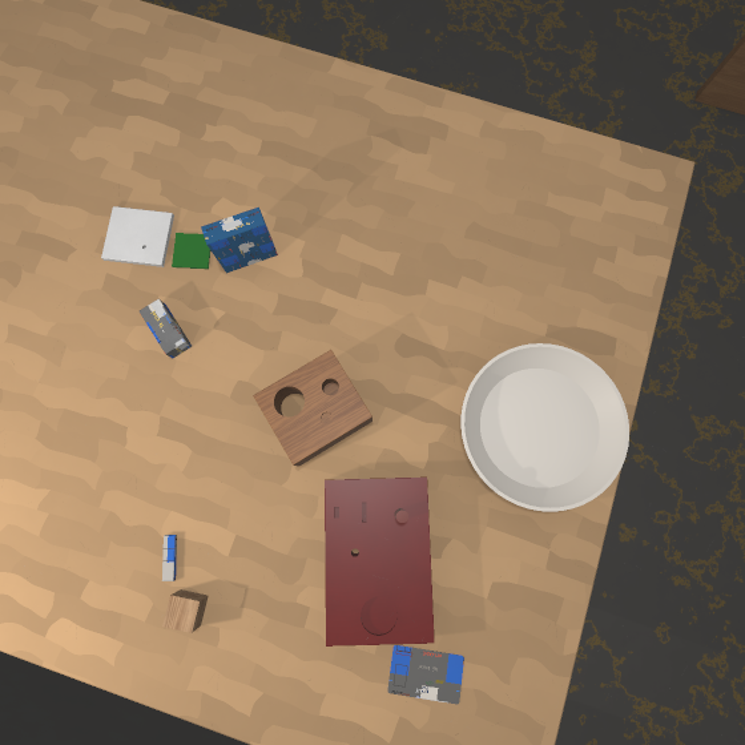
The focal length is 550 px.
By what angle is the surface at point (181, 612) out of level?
0°
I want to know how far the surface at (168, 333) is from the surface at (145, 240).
14.7 cm
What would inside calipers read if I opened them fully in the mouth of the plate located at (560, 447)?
20.3 cm
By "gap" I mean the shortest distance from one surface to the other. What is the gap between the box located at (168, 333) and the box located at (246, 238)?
9.1 cm
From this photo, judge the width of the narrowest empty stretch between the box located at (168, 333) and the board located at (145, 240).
5.5 cm
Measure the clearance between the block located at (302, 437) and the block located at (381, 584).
3.3 cm
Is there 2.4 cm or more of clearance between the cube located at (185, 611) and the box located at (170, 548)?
No
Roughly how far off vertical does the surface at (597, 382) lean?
47°
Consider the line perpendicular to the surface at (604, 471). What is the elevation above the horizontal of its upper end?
47°
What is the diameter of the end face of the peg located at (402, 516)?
1.4 cm
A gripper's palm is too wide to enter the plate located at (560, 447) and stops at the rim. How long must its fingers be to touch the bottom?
2.2 cm
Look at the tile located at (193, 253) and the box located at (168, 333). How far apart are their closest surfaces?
5.4 cm
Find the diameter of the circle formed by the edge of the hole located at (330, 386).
2.1 cm
